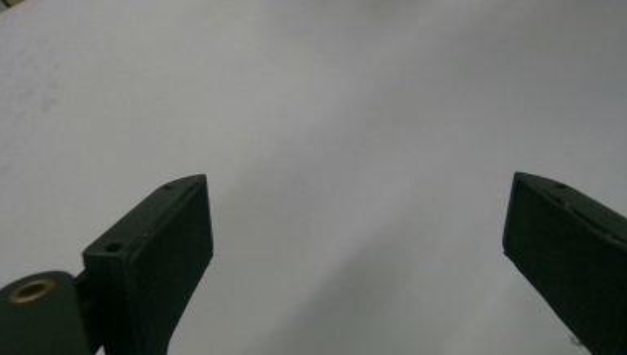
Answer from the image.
Work out how far the surface at column 603, row 89 is from the camera's viewpoint.
around 171 mm

Work out how far the surface at column 54, row 189 is from the camera's viewpoint.
around 207 mm

Work out how far the surface at column 166, row 104 is from the camera's viewpoint.
around 227 mm

Work out how far the surface at column 532, row 239 is from the camera's viewpoint.
around 86 mm

